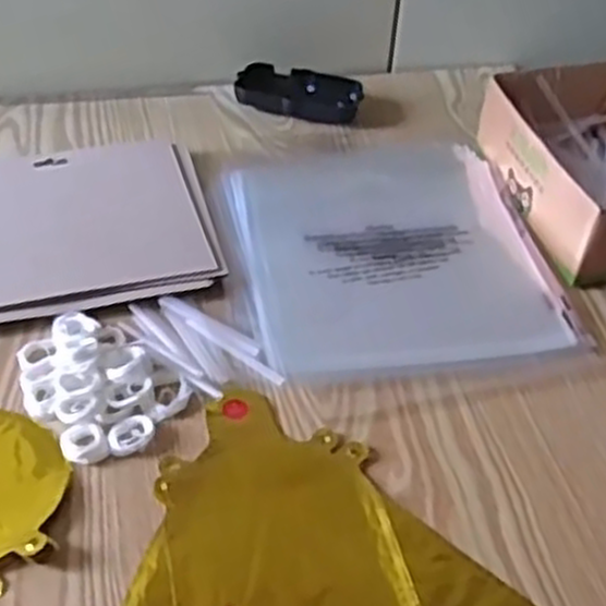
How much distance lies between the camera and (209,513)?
1.583 feet

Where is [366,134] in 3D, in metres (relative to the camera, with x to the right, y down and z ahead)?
(0.056, -0.149, 0.781)

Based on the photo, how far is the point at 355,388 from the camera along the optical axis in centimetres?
55.9

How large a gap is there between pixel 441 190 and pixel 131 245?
254mm

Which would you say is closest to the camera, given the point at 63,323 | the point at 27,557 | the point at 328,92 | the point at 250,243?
the point at 27,557

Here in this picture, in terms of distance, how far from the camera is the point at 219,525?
478 mm

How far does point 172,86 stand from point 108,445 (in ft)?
1.447

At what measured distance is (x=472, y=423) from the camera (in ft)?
1.789

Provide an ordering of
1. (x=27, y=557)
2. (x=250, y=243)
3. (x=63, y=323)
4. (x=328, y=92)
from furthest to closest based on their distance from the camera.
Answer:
(x=328, y=92)
(x=250, y=243)
(x=63, y=323)
(x=27, y=557)

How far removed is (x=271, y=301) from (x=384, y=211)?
13.2 centimetres

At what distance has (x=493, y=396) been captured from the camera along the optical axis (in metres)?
0.562

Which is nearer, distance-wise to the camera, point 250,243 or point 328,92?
point 250,243

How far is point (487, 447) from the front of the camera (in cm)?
53.2

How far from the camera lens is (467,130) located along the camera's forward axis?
2.548 ft

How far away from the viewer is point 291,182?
2.293ft

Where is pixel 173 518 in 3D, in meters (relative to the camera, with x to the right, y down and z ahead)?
(-0.072, 0.119, 0.480)

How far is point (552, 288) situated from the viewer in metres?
0.624

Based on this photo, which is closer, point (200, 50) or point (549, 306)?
point (549, 306)

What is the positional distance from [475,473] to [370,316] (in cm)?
13.6

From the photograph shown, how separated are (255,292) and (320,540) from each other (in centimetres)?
19.8

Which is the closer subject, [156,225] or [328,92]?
[156,225]

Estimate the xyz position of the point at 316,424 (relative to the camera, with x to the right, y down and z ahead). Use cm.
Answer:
(0.8, 7.5, 53.5)

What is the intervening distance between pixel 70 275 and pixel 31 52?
0.276 m
